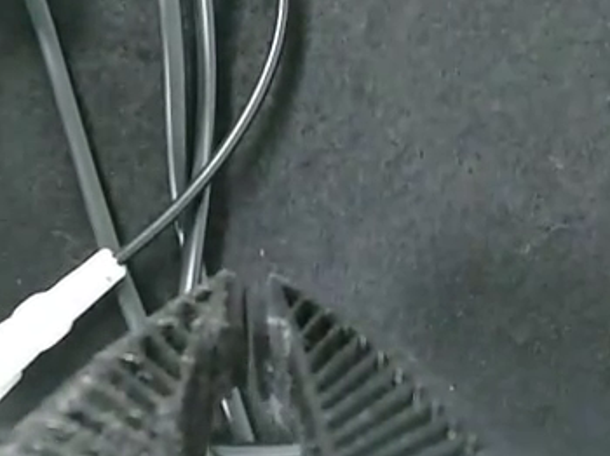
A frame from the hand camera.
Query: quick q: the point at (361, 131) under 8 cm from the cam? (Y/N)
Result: N
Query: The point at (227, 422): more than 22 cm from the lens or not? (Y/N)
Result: N
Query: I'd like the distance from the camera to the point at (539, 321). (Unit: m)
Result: Approximately 0.17 m.
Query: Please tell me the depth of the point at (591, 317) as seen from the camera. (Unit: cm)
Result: Roughly 17 cm.
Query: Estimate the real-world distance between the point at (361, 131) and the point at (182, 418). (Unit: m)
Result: Just about 0.09 m.
